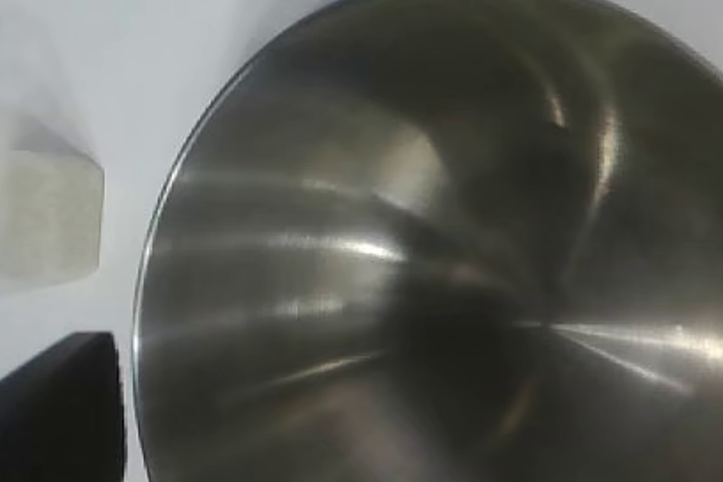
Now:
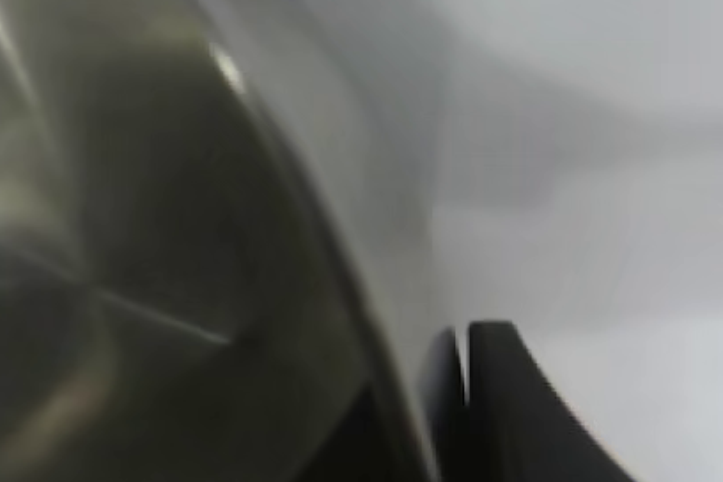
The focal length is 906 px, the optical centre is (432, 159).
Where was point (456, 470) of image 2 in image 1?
on the gripper
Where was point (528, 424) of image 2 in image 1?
on the gripper
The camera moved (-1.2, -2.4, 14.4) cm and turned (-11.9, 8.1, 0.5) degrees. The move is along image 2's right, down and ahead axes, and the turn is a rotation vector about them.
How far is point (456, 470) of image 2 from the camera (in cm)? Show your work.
Same point in image 1: it moves with the camera, so can't triangulate
Depth ≈ 11.5 cm
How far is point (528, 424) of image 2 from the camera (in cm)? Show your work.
Same point in image 1: it moves with the camera, so can't triangulate
Depth ≈ 9.1 cm
